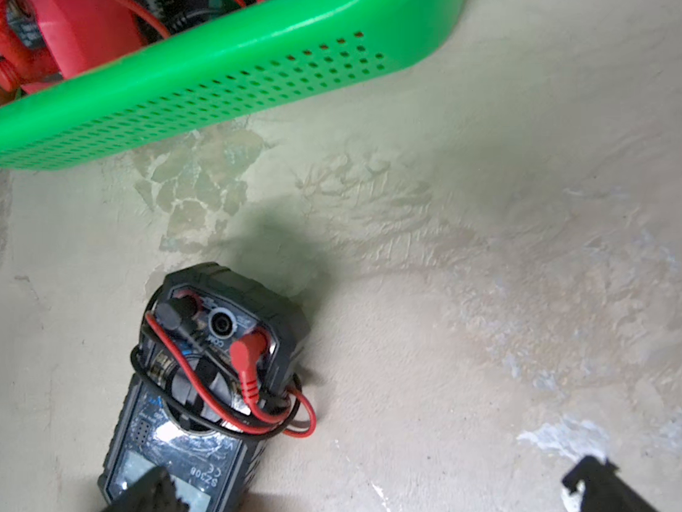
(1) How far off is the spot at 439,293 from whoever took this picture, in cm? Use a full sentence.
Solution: The camera sees the spot at 439,293 at a depth of 19.1 centimetres.
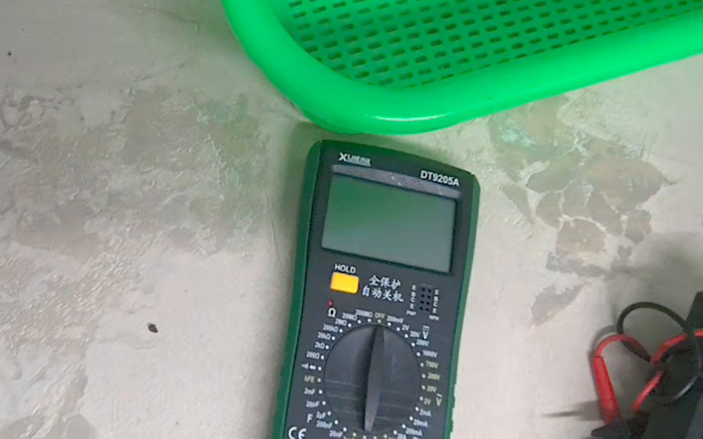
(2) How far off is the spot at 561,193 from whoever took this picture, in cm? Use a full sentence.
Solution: The camera sees the spot at 561,193 at a depth of 32.0 centimetres.
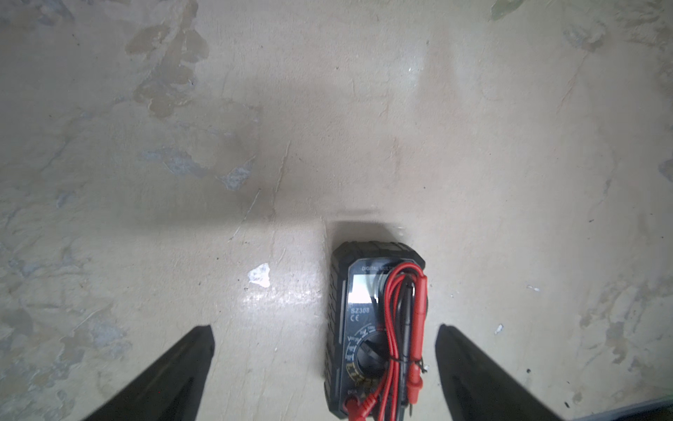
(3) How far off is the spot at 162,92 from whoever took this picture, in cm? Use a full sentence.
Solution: The camera sees the spot at 162,92 at a depth of 14.9 centimetres.
